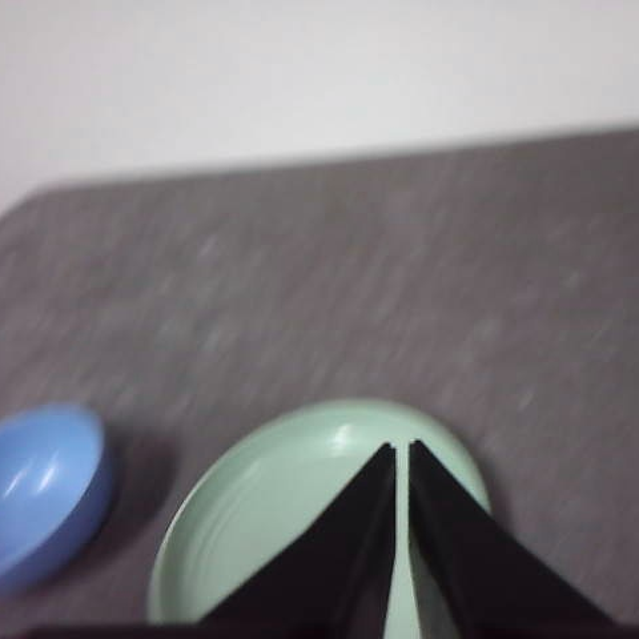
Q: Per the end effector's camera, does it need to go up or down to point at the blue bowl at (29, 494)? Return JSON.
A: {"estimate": "down"}
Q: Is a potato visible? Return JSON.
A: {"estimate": false}
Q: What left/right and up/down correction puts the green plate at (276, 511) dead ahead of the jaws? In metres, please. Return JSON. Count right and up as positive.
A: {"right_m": -0.080, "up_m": -0.187}
